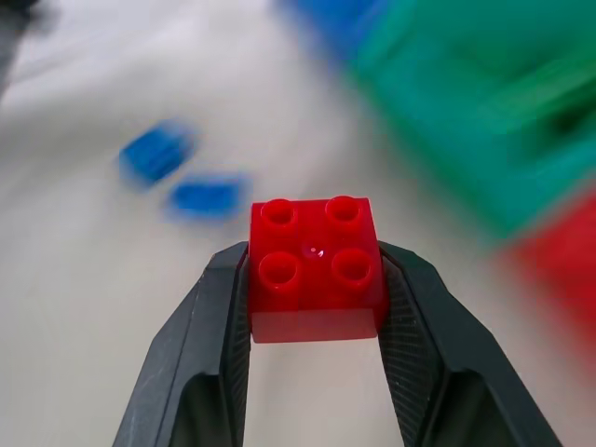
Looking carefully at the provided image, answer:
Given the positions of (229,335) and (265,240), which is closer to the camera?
(229,335)

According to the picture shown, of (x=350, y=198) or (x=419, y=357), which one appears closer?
(x=419, y=357)

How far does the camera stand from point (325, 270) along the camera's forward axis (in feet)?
0.269

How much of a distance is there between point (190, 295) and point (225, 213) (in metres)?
0.132

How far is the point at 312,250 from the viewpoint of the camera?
0.085 m

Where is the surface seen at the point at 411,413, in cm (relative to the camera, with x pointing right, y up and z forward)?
(2.2, -3.6, 6.8)

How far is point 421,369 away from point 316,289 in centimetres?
2.6

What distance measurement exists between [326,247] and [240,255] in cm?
2.0

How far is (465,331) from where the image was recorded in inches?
2.46

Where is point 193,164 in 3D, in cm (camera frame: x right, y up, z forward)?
(-6.2, 3.6, 22.7)

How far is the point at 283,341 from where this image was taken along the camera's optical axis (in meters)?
0.088

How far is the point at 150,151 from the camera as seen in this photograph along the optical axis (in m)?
0.221

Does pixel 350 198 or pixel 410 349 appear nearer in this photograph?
pixel 410 349

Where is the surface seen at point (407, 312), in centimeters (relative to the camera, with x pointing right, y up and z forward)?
(2.1, -1.7, 6.9)

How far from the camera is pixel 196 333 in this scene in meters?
0.063

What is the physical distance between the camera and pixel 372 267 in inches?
3.07

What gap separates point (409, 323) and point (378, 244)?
2.4 centimetres

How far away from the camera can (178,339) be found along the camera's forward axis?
62 millimetres

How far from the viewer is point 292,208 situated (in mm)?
90

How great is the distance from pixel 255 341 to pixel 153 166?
16.1 centimetres
